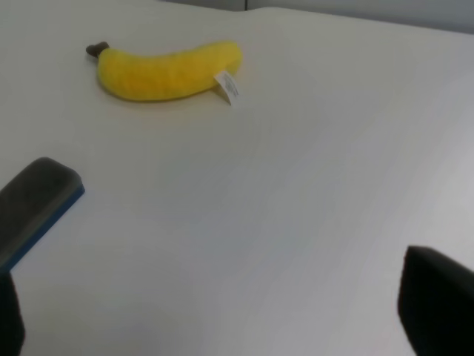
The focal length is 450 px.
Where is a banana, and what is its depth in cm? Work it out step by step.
Pixel: (166, 71)
Edges: (98, 76), (238, 68)
Size in pixels = sqrt((238 - 98)**2 + (76 - 68)**2) = 140 px
Actual size ~ 15.2 cm
Depth = focal length * actual size / size in pixels = 450 * 15.2 / 140 = 48.9 cm
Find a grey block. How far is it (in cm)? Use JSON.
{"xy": [33, 208], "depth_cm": 39.5}
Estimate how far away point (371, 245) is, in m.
0.398
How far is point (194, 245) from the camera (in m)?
0.397
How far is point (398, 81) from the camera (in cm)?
51.7
